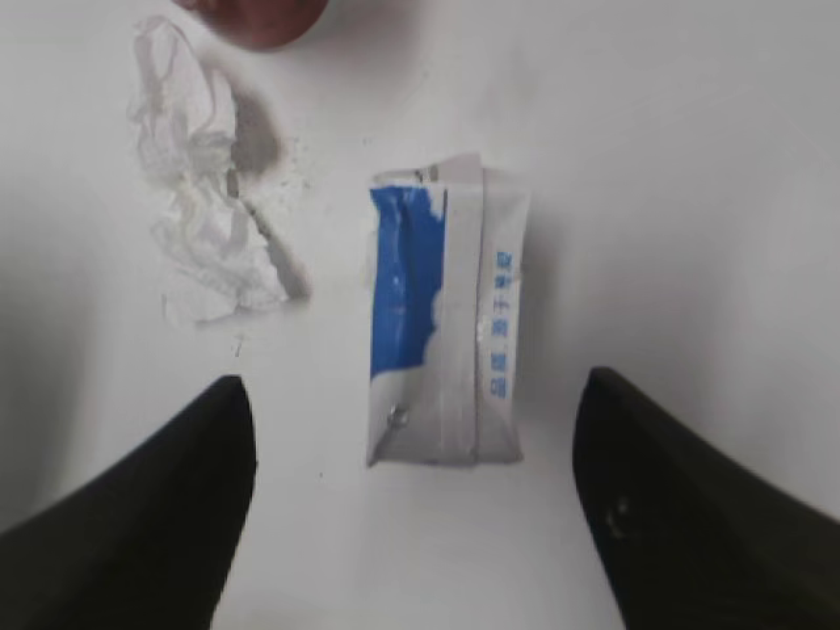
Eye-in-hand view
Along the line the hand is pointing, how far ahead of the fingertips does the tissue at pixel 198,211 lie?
117 mm.
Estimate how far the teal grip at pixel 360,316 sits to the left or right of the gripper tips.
I can't find the teal grip in this picture.
